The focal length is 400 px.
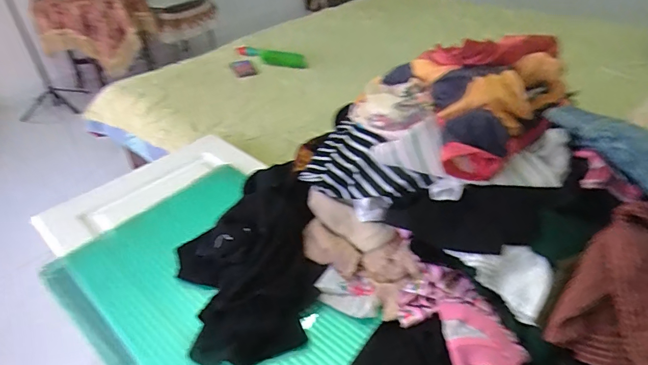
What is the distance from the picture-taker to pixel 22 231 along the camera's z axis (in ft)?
4.700

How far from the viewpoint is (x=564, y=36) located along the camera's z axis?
1.828 m

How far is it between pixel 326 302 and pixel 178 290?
0.768 ft

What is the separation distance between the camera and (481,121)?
0.502 m

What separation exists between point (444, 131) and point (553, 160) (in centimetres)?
14.6

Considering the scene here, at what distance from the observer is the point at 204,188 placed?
80.8cm

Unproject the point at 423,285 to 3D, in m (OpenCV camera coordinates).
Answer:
(0.136, 0.141, 0.552)

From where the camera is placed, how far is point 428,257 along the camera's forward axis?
0.568 meters

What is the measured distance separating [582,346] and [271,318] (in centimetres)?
37.9

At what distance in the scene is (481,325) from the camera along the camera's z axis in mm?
499

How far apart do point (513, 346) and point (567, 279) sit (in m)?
0.103

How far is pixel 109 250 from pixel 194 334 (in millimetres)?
234

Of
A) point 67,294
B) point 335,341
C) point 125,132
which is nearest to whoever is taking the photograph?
point 335,341

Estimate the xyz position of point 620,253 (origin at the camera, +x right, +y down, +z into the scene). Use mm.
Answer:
(326, 77, 443)

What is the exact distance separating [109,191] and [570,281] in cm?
79.2

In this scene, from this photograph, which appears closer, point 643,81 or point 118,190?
point 118,190

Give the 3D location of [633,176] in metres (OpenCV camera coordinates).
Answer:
(0.347, -0.007, 0.452)

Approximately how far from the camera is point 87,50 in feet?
5.064

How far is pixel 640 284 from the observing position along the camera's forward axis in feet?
1.417

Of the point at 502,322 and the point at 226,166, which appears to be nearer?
the point at 502,322

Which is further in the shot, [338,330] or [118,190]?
[118,190]

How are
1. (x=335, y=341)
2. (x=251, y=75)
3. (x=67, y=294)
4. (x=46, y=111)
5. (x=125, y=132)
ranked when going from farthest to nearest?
(x=46, y=111), (x=251, y=75), (x=125, y=132), (x=67, y=294), (x=335, y=341)

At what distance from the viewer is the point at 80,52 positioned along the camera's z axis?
5.018 ft
